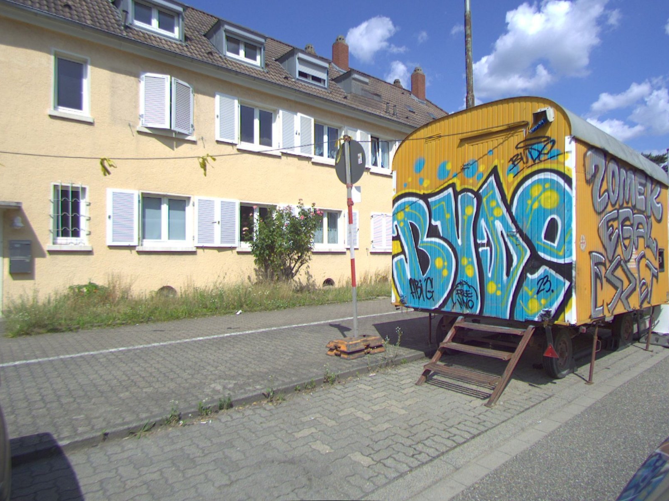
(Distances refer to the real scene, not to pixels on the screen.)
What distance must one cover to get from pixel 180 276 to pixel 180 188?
2.23m

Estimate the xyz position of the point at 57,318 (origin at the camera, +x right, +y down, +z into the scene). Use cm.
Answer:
(-489, 116, 734)

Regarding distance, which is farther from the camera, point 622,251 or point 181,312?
point 181,312

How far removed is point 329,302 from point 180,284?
3.97 metres

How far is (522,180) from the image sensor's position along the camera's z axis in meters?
4.48

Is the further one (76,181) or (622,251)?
(76,181)

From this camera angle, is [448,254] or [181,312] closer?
[448,254]

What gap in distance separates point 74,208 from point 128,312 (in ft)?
11.2

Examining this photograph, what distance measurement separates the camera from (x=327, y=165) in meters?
14.0

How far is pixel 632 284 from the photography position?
5.28m

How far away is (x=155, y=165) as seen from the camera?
10.6 m

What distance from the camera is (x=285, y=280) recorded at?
11.5 metres

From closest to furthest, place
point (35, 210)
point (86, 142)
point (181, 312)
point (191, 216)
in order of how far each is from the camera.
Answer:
point (181, 312)
point (35, 210)
point (86, 142)
point (191, 216)

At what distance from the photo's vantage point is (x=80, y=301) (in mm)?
8642

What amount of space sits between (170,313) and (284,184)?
6.01 metres

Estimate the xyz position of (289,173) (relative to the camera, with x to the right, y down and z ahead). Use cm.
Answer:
(-143, -237, 1320)

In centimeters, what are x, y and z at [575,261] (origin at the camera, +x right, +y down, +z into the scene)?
(240, 10, 413)

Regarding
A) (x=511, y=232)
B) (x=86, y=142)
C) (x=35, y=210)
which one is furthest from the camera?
(x=86, y=142)

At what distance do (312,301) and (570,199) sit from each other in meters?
7.28

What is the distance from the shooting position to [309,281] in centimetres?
1369

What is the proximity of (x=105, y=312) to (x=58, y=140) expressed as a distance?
4181 mm

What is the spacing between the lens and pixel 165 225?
35.8ft

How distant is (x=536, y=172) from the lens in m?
4.39
